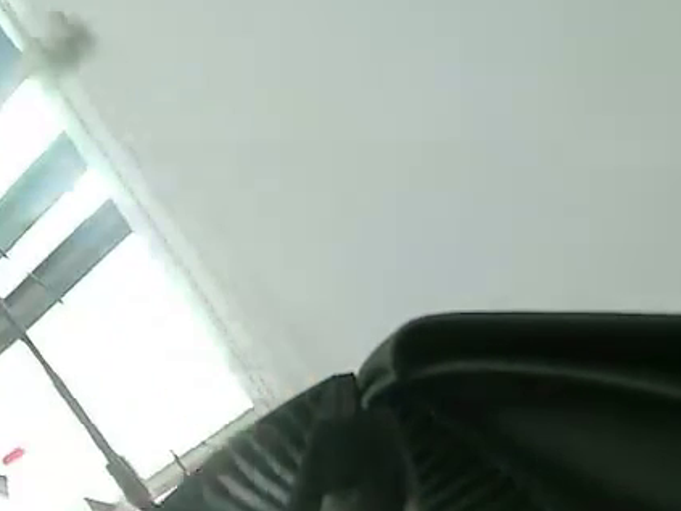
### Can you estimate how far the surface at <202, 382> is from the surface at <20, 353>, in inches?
9 in

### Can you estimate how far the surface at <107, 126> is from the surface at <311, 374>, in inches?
11 in

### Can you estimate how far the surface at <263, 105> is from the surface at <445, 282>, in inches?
8 in

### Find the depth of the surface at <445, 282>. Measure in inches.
22 in

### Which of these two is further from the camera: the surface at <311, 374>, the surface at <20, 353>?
the surface at <20, 353>

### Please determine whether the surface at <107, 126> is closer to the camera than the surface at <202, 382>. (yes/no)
yes

